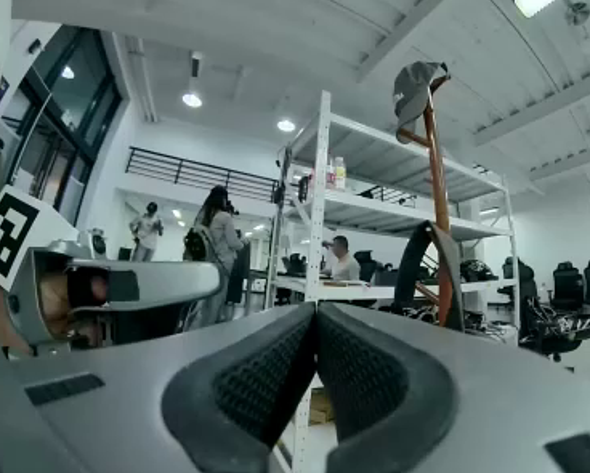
In this image, the depth of point (228, 72) is roughly 3.88 metres.
The distance separating point (307, 13) and point (172, 37) is roughly 1.11 metres.
Looking through the camera, point (310, 193) is about 1.28 metres away.
In camera coordinates, point (307, 13) has a depth of 1.33 metres.
In this image, the depth of point (172, 37) is roughly 1.42 metres.
